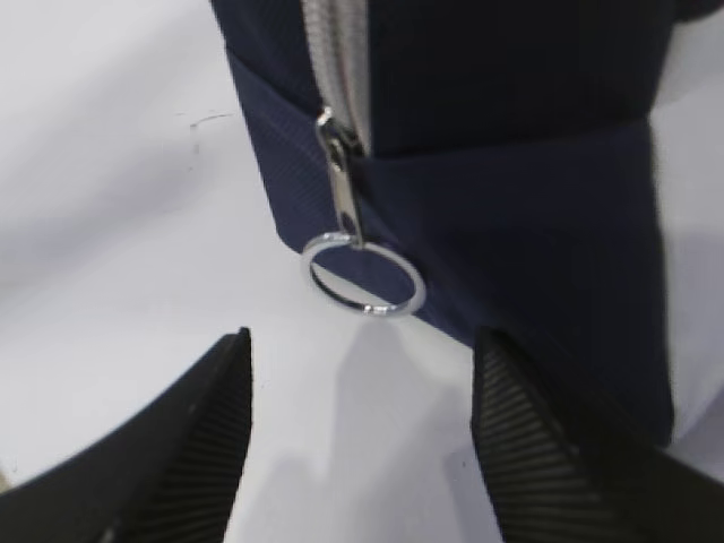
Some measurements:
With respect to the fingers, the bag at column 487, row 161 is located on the right.
